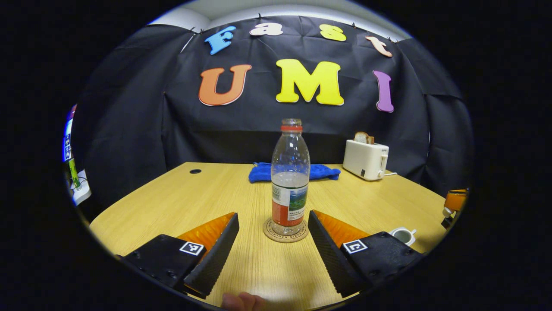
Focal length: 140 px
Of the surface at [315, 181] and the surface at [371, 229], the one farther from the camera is the surface at [315, 181].
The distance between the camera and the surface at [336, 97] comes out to 57.0 cm.
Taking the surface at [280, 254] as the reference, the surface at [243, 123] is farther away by 45.0 cm.
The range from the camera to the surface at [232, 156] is 65.1 cm.
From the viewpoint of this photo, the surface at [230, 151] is 64.4 cm away.
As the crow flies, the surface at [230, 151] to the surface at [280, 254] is 57.2 cm.
